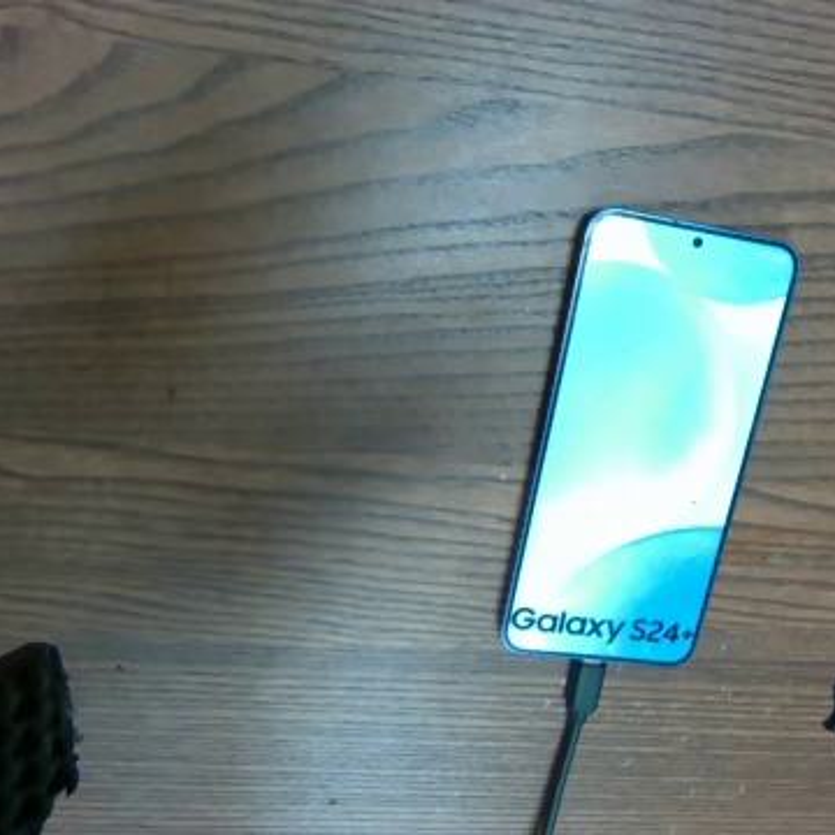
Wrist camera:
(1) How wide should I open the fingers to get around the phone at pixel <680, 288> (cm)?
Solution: 7.4cm
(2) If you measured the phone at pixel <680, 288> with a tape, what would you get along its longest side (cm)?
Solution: 15.7cm
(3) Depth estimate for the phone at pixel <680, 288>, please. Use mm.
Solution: 247mm
